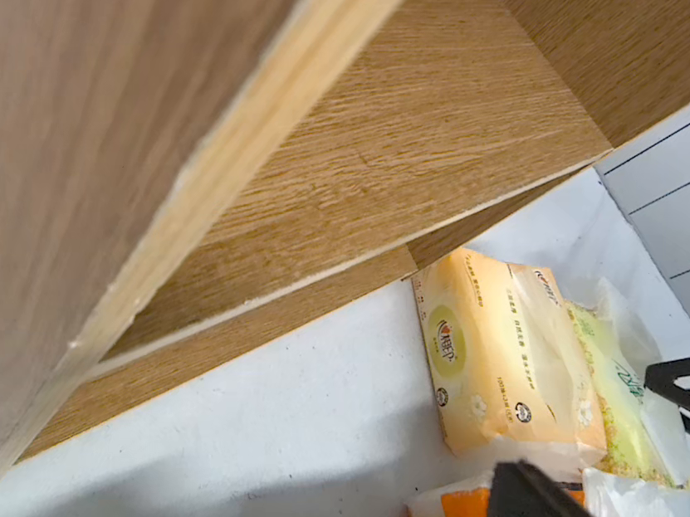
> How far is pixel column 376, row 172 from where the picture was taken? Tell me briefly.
Pixel column 376, row 172 sits 8.3in from the camera.
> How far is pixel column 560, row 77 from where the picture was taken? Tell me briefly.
Pixel column 560, row 77 sits 12.9in from the camera.
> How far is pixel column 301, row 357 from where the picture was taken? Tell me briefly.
Pixel column 301, row 357 sits 14.4in from the camera.
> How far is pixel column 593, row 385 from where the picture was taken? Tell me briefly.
Pixel column 593, row 385 sits 16.9in from the camera.
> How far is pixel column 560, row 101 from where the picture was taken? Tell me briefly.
Pixel column 560, row 101 sits 12.5in from the camera.
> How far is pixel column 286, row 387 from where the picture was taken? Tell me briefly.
Pixel column 286, row 387 sits 13.8in from the camera.
